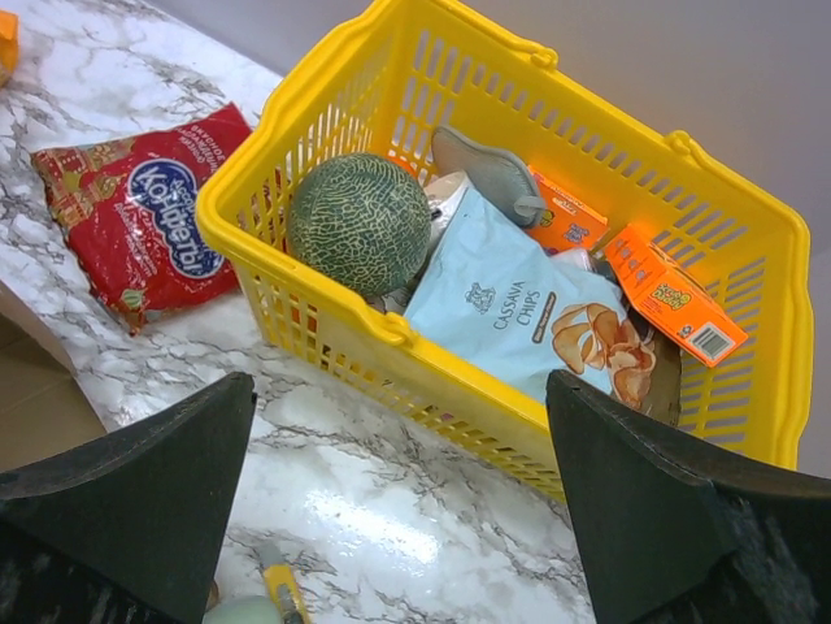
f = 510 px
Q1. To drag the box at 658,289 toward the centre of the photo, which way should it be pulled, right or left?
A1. left

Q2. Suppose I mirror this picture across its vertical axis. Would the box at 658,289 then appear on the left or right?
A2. left

